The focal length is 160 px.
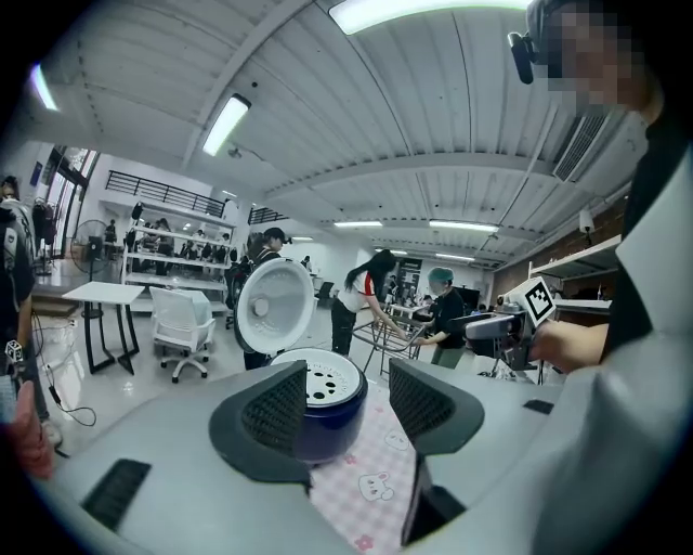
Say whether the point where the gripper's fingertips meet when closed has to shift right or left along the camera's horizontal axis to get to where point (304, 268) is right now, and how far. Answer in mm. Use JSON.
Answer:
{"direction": "left", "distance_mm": 132}

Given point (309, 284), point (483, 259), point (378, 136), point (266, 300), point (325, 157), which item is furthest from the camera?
point (483, 259)

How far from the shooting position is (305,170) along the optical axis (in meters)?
2.491

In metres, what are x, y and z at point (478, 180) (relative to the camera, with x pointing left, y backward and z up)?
(-1.869, -1.720, 1.412)

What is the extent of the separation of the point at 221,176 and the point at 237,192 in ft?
1.638

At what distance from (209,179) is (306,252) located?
3.127 meters

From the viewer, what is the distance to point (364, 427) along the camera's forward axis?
16.76 inches

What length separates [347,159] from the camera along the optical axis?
2.078 m

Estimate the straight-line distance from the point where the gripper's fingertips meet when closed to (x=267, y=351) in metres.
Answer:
0.377

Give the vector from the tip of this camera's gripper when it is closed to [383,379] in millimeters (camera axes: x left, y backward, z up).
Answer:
(-509, -1866, -1284)

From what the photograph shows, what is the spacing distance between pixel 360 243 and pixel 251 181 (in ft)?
10.120

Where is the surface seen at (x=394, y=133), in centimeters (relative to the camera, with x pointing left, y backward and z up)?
(-55.7, -144.3, 165.8)

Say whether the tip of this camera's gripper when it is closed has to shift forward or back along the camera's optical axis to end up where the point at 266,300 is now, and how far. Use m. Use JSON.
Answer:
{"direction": "forward", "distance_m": 0.281}

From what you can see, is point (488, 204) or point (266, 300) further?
point (488, 204)

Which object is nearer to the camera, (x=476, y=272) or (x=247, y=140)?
(x=247, y=140)

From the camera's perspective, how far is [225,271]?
98.64 inches

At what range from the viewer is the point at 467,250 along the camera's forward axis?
412.0 centimetres

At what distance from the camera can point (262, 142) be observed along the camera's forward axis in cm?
177.7

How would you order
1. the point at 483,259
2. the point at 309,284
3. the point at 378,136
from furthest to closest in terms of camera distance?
the point at 483,259, the point at 378,136, the point at 309,284

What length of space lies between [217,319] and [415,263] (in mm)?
4794

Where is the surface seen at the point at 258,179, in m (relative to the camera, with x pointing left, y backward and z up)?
(1.815, -2.868, 2.113)

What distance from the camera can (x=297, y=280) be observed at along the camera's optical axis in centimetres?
48.6

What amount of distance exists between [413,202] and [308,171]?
80.63 inches

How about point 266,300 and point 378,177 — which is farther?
point 378,177

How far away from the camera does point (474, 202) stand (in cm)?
223.6

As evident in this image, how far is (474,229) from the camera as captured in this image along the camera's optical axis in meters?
2.454

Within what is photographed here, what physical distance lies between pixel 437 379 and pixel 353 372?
0.400m
